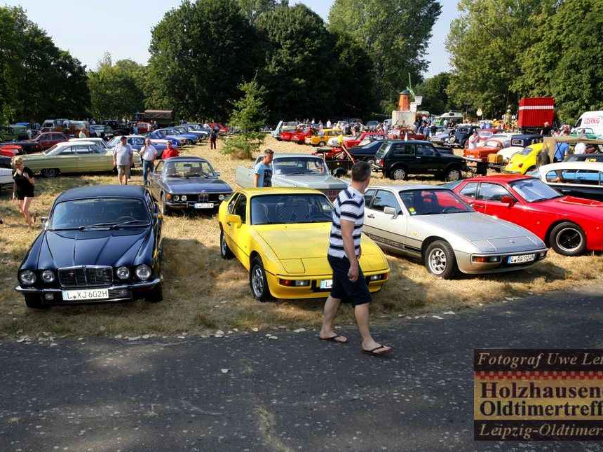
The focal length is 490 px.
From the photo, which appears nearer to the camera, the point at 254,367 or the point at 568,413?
the point at 568,413

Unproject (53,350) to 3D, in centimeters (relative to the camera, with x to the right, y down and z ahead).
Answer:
(-270, 136, 539)

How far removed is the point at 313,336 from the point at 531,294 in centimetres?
371

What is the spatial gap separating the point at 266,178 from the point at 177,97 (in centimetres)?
5162

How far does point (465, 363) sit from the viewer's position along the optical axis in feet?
16.3

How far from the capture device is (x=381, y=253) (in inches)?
267

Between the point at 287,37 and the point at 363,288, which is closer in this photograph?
the point at 363,288

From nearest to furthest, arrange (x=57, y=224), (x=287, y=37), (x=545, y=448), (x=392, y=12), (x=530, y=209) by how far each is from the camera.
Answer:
(x=545, y=448), (x=57, y=224), (x=530, y=209), (x=287, y=37), (x=392, y=12)

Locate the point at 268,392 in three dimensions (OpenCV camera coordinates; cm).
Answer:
(-29, 148, 439)

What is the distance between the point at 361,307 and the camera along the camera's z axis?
16.2 feet

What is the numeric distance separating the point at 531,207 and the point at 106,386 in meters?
8.24

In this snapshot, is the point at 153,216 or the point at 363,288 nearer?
the point at 363,288

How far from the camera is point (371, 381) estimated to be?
458 centimetres

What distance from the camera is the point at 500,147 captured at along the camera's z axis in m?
25.4

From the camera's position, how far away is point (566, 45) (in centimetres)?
4197

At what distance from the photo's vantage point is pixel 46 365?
4.99 meters

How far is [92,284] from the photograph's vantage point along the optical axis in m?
6.09

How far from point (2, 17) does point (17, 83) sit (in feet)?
44.8

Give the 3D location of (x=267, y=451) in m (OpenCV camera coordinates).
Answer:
(-0.24, 1.60, 3.51)

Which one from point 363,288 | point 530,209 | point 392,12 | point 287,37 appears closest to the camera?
point 363,288

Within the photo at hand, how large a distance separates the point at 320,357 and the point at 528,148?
1805 centimetres

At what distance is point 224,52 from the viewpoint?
56.7 m

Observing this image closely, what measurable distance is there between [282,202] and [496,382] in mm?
4229
